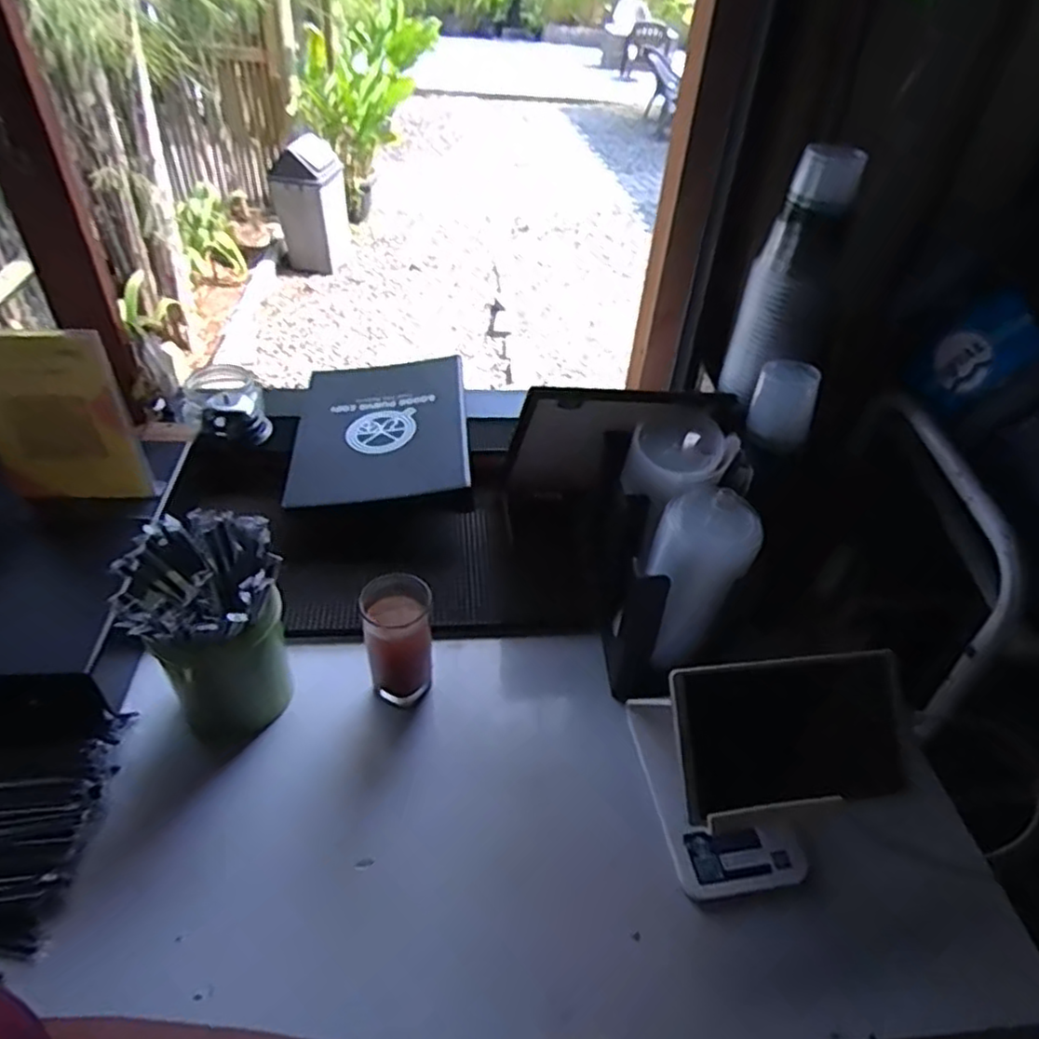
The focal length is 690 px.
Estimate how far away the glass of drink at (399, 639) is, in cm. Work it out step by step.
Edges: (397, 572), (397, 707)
Physical size ≈ 13.7 cm
Size in pixels = 707 - 572 = 135 px
Depth = focal length · physical size / size in pixels = 690 · 13.7 / 135 = 70.0 cm
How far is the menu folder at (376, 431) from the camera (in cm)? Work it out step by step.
Edges: (295, 435), (468, 434)
Physical size ≈ 24.1 cm
Size in pixels = √((468 - 295)² + (435 - 434)²) = 173 px
Depth = focal length · physical size / size in pixels = 690 · 24.1 / 173 = 96.1 cm
